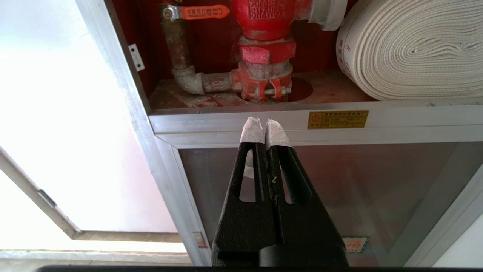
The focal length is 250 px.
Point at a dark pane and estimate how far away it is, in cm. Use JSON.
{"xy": [358, 189], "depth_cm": 49.8}
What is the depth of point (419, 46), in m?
0.353
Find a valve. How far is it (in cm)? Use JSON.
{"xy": [264, 15], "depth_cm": 33.9}
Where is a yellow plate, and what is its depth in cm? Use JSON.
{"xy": [337, 119], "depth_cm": 39.2}
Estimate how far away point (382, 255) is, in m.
0.669
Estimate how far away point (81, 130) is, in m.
0.731
